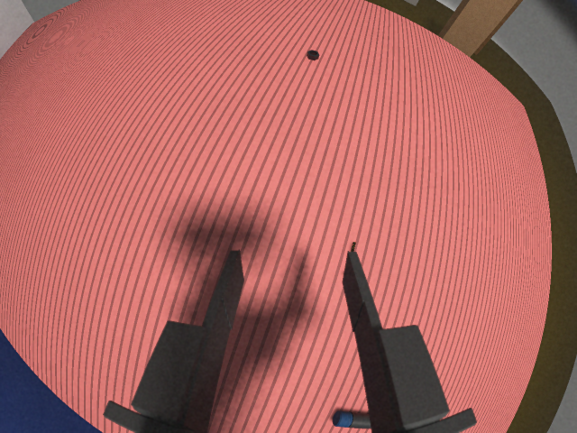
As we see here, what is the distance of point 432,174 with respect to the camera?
203mm

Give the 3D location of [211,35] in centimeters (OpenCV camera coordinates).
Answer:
(-10.1, -23.7, 22.3)

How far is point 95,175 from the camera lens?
0.542 ft

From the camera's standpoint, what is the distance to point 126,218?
0.527ft

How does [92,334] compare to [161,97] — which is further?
[161,97]

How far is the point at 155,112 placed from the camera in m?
0.187

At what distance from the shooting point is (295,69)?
0.216 meters

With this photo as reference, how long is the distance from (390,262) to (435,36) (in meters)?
0.484

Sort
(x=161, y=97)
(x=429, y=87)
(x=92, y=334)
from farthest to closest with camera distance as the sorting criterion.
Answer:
(x=429, y=87) → (x=161, y=97) → (x=92, y=334)

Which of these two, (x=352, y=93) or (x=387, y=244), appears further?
(x=352, y=93)

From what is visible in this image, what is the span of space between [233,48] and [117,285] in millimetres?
279

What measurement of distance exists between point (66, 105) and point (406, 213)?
43.5cm

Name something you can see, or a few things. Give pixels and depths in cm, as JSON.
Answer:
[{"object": "nut", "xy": [313, 55], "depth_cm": 21.7}]

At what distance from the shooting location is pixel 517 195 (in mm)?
222

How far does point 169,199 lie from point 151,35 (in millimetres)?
276

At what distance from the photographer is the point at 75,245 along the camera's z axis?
5.81 inches

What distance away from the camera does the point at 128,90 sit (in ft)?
0.627

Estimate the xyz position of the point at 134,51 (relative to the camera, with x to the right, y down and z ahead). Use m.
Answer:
(-0.213, -0.228, 0.208)
